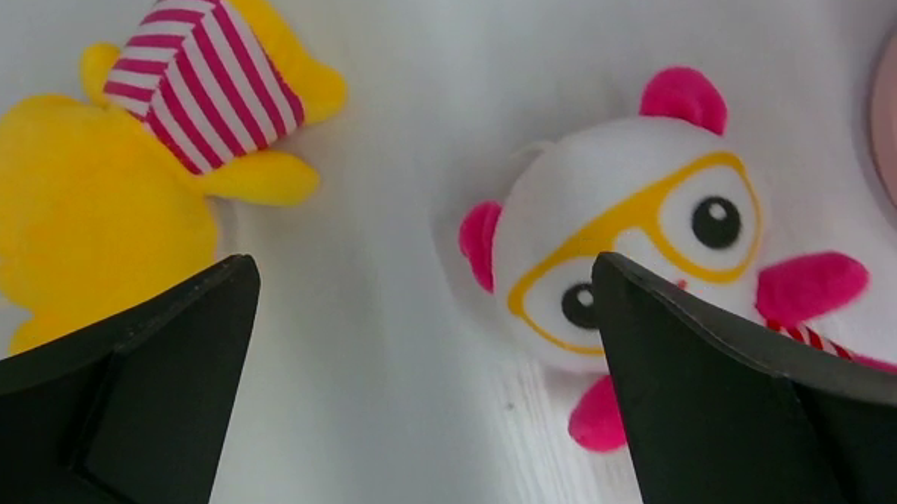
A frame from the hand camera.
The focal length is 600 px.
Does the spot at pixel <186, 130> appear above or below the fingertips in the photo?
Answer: above
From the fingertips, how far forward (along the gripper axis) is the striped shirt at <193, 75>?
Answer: 11.8 cm
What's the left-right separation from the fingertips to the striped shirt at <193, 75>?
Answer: left by 9.8 cm
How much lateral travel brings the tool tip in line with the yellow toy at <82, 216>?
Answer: left by 13.8 cm
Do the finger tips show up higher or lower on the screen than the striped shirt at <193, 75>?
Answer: lower
